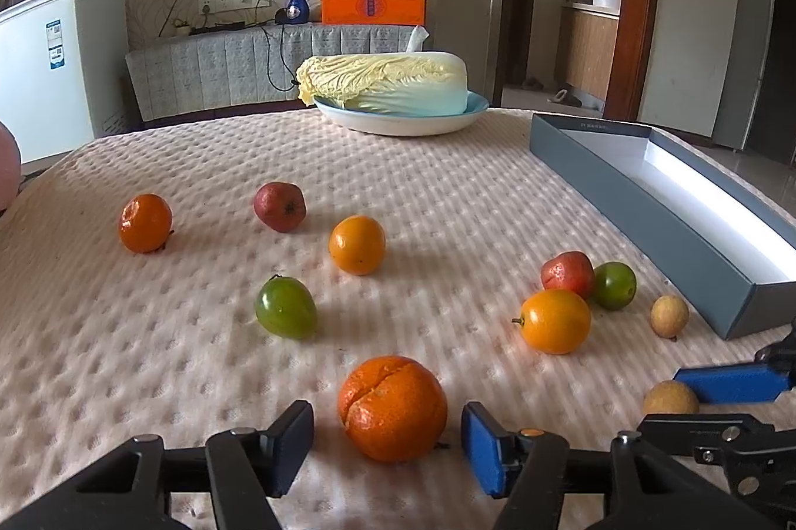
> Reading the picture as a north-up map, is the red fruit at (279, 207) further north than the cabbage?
no
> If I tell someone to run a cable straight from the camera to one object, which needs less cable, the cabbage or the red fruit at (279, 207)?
the red fruit
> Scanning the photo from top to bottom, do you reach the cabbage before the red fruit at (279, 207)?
yes
